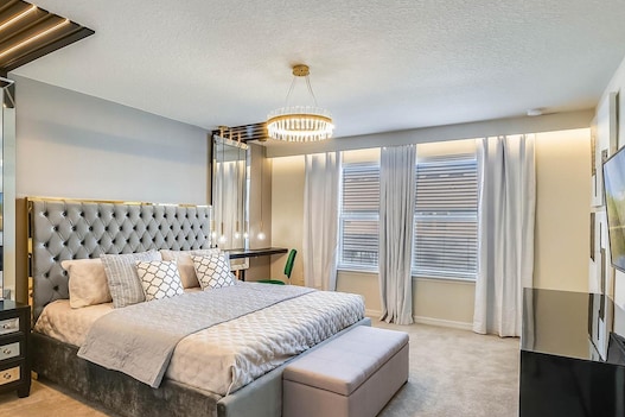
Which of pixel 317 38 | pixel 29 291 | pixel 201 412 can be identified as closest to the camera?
pixel 201 412

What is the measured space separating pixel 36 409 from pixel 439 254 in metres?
4.62

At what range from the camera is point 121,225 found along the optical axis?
392cm

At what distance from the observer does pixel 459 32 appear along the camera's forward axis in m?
2.58

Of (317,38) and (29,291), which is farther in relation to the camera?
(29,291)

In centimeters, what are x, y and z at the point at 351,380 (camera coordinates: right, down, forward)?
(24, 106, 229)

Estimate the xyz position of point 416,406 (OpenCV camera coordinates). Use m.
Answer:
(0.79, 1.50, 2.84)

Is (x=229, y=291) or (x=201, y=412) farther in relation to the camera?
(x=229, y=291)

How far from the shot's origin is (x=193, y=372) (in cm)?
219

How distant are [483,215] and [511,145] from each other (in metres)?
0.90

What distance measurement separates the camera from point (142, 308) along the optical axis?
2904 millimetres

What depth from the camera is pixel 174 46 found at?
107 inches

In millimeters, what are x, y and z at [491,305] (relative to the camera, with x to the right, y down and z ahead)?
(2242, 1230, 4820)

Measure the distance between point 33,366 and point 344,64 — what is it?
11.8ft

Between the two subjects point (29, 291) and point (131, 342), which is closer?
point (131, 342)

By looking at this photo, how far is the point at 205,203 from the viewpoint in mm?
5198

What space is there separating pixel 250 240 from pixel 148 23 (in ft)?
13.0

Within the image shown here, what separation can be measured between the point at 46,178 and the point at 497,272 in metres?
5.03

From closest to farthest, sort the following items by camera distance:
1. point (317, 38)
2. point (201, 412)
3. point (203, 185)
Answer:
point (201, 412)
point (317, 38)
point (203, 185)

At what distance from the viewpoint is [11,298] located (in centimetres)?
303

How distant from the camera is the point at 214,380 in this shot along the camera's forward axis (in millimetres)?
2110

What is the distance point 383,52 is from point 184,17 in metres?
1.40

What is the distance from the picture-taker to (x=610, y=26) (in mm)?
2535
